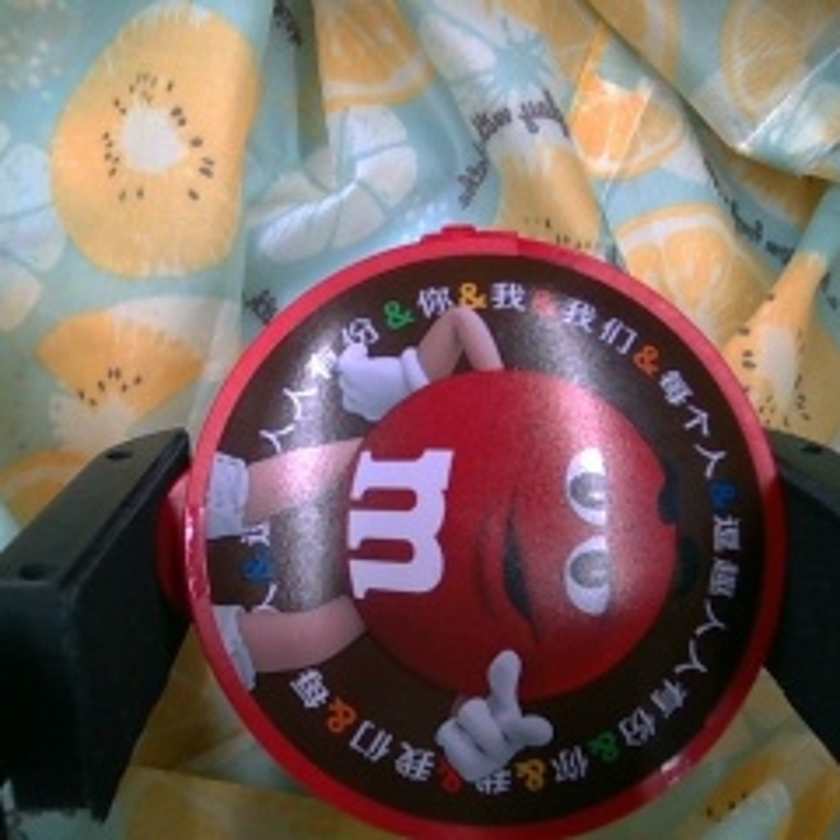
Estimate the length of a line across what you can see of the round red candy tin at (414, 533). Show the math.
Real size: about 6.1 cm
Endpoints: (190, 533), (782, 533)
Size in the image = 782 - 190 = 592 px
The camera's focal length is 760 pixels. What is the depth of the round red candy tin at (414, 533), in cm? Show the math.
Distance from the camera = focal length * real size / size in the image = 760 * 6.1 / 592 = 7.8 cm
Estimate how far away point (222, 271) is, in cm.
13.2
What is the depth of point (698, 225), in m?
0.155
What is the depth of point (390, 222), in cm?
15.2
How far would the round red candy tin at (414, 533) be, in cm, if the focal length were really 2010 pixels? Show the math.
Distance from the camera = focal length * real size / size in the image = 2010 * 6.1 / 592 = 20.7 cm
